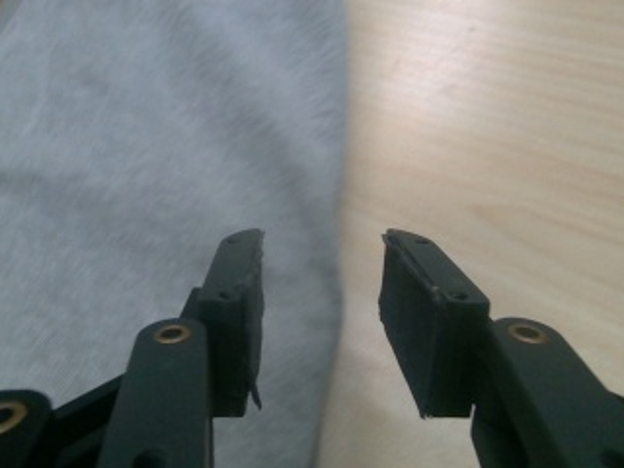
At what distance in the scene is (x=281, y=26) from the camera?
0.237 metres

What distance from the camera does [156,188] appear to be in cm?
18.0

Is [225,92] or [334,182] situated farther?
[225,92]

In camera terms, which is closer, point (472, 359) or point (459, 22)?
point (472, 359)

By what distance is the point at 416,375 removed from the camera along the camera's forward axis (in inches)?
3.22

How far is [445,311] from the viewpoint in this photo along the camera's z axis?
73 millimetres

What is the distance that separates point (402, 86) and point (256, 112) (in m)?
0.073

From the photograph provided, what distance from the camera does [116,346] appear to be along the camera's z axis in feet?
0.478

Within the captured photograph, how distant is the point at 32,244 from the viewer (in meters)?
0.166

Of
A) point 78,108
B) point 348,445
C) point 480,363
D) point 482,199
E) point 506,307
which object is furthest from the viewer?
point 78,108

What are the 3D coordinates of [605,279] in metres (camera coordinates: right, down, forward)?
(0.105, 0.017, 0.159)

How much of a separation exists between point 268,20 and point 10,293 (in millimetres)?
191

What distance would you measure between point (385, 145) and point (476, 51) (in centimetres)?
8.2

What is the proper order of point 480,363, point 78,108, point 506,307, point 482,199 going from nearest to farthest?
1. point 480,363
2. point 506,307
3. point 482,199
4. point 78,108

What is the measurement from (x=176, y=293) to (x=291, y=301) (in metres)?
0.043

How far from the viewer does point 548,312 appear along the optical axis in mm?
153

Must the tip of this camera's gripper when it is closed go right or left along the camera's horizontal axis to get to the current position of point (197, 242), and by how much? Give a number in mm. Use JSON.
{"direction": "left", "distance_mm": 47}

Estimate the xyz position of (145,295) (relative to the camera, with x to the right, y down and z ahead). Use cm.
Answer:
(-6.3, 2.3, 15.6)

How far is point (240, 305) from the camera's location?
73 mm

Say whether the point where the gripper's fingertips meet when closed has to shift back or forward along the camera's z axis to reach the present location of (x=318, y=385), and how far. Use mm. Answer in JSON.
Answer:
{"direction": "forward", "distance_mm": 27}

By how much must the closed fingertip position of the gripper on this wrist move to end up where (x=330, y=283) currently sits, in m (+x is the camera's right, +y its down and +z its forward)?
(0.005, 0.012, 0.043)

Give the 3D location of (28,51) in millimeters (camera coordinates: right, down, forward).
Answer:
(-161, -104, 229)

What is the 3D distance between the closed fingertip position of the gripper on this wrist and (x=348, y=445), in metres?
0.062

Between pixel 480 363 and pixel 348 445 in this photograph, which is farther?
pixel 348 445

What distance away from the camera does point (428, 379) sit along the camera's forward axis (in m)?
0.077

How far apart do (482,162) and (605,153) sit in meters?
0.053

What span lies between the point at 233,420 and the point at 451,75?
0.186 meters
